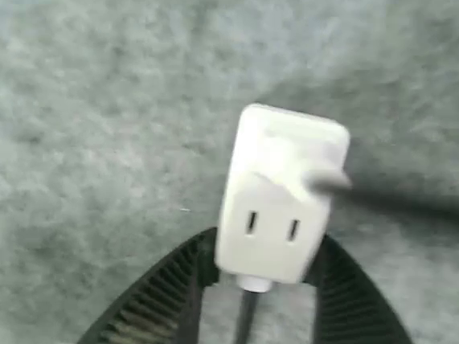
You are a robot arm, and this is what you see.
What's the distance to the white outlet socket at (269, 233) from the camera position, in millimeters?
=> Approx. 104mm
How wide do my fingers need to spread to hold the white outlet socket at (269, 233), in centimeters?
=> Approx. 2.9cm
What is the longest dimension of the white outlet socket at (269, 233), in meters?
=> Approx. 0.051m
